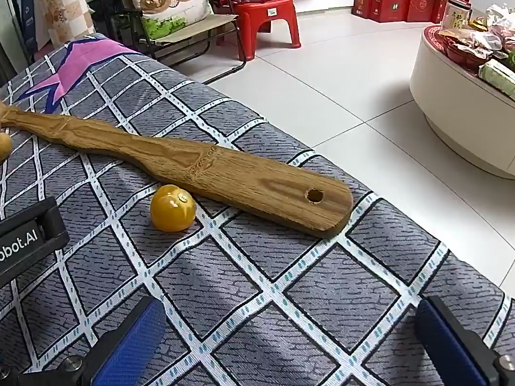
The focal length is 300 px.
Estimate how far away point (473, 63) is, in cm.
69.3
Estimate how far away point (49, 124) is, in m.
0.185
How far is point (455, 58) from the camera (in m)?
0.727
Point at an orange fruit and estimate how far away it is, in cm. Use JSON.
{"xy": [171, 209], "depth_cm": 12.4}
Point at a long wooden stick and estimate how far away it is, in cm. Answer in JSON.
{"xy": [292, 196], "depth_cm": 13.6}
